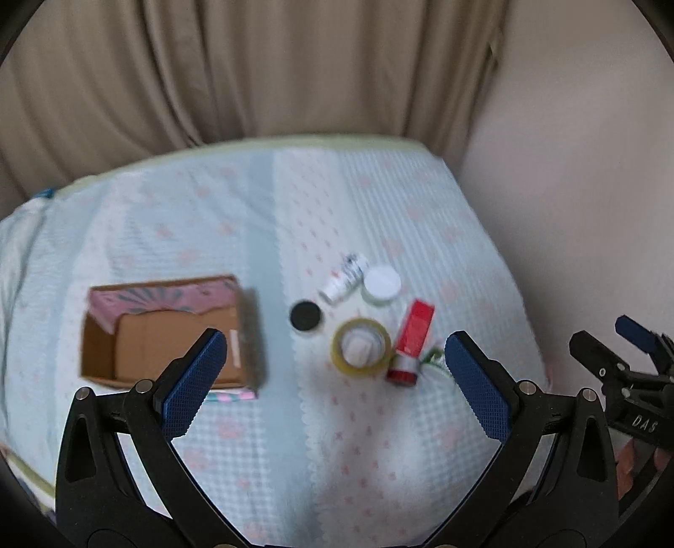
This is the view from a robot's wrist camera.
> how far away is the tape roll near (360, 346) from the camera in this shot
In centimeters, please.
42.9cm
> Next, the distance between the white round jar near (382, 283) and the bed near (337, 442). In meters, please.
0.288m
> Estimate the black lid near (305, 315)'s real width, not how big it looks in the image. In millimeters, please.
55mm
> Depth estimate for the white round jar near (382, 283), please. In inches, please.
18.3in
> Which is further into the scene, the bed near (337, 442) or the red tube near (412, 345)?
The red tube
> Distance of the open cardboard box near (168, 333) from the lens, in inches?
15.5in
